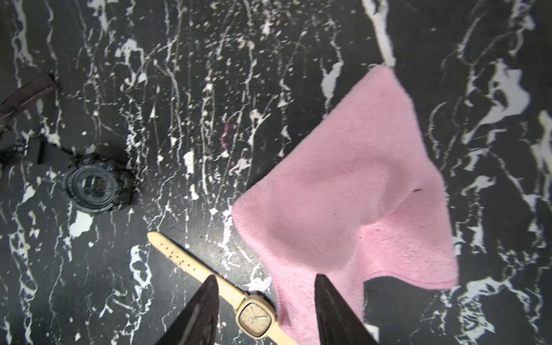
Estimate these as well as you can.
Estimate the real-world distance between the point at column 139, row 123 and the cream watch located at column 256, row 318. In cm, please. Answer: ~21.2 centimetres
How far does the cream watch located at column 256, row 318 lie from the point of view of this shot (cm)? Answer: ~18.5 centimetres
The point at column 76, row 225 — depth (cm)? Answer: ~21.4 centimetres
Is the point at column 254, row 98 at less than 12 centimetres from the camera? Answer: no
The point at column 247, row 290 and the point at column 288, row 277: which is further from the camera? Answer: the point at column 247, row 290
